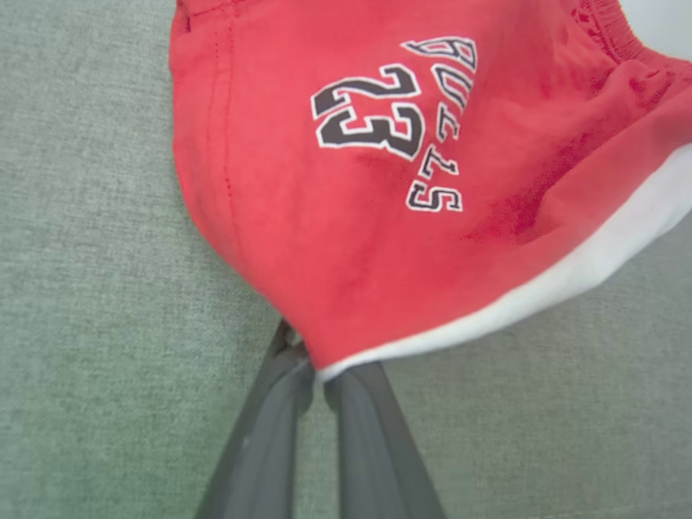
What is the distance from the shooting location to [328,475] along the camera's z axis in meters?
0.11

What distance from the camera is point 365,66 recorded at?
0.448 feet

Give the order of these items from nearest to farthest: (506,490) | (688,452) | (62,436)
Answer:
(62,436), (506,490), (688,452)

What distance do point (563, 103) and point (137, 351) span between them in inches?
8.40

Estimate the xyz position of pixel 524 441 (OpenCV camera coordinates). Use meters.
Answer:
(0.061, 0.062, 0.133)

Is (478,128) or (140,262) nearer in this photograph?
(140,262)

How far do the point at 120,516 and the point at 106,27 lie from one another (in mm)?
165

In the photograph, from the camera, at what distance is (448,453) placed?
122 mm

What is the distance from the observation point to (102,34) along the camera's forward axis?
0.457ft

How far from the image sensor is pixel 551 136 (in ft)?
0.58

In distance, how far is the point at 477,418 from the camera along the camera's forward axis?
13.0cm

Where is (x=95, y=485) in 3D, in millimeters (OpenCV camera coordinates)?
(-63, 57, 88)

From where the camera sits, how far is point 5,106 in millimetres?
112

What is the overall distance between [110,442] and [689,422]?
0.702 feet

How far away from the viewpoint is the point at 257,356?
0.363ft

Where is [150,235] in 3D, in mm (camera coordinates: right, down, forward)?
(-58, -7, 112)

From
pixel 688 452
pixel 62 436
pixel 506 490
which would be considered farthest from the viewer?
pixel 688 452

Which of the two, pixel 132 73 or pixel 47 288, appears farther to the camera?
pixel 132 73

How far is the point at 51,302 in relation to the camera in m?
0.10

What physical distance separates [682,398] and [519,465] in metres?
0.09

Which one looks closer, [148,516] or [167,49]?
[148,516]

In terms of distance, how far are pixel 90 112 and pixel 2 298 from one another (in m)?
0.07
